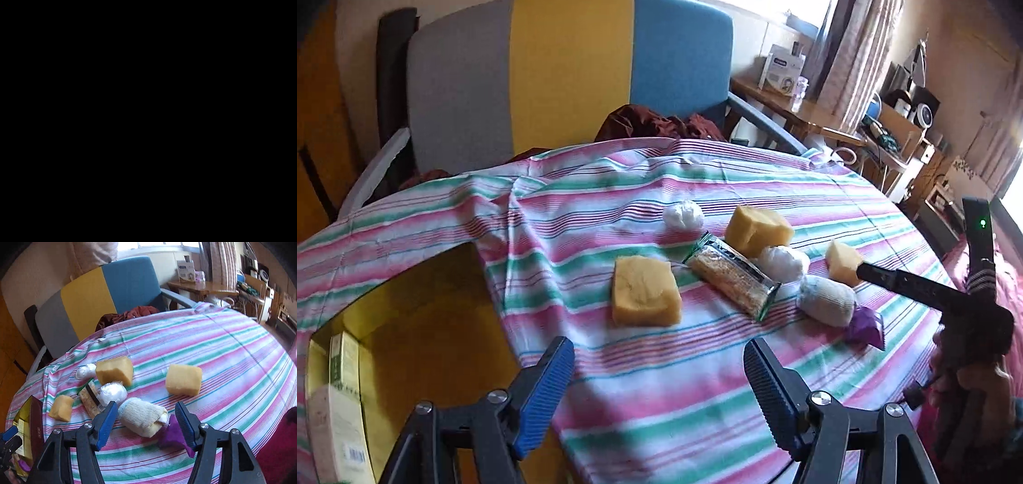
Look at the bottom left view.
**So which is further, the rolled white cloth at <143, 417> or point <218, 292>?**
point <218, 292>

**Who's farther from the camera here, the purple packet at <172, 434> or point <49, 396>?**
point <49, 396>

**how far is it point <49, 396> to the rolled white cloth at <143, 417>
Answer in inches.**
about 13.0 inches

**the depth at point <172, 437>? Answer in inches.**
about 5.7 inches

**Which lies at a shorter distance from the camera: point <185, 336> or point <223, 347>?**
point <223, 347>

**Give the depth of point <219, 309> relative to the camera. Answer in inches.**
about 16.1 inches

**Give me the depth of point <99, 364>. Answer in inches.**
about 9.5 inches

